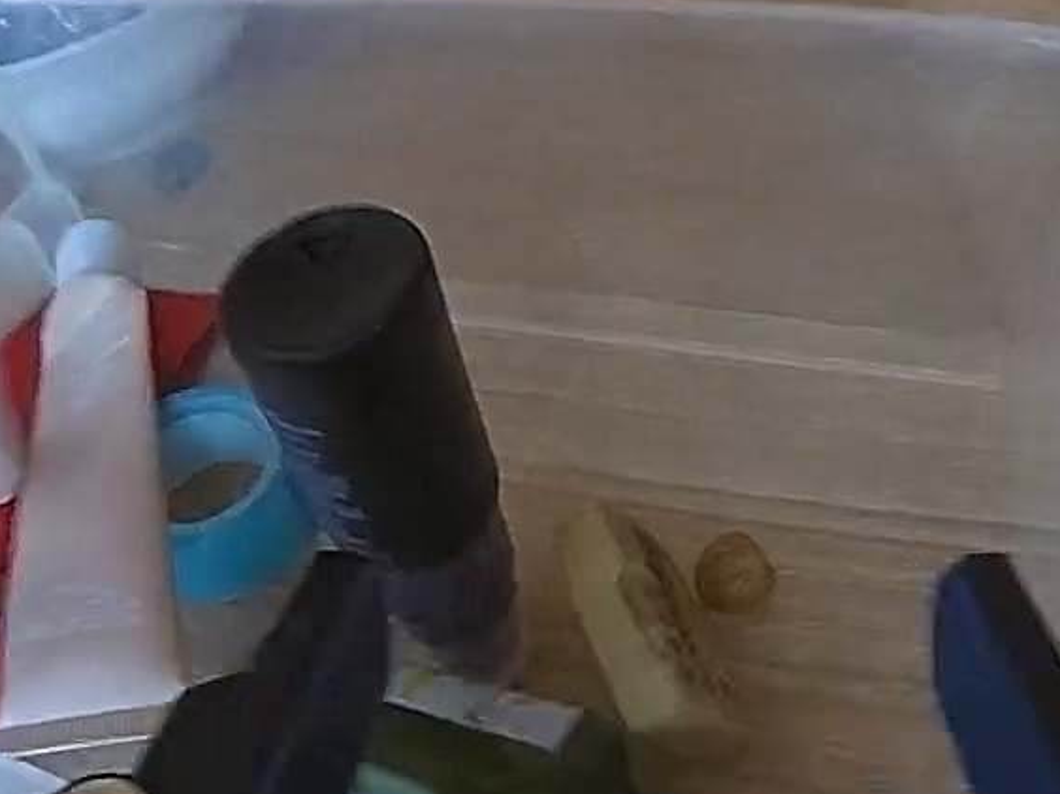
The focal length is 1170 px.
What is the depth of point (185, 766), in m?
0.079
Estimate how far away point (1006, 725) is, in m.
0.091
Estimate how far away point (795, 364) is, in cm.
23.7
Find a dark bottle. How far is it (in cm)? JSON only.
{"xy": [345, 349], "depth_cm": 12.3}
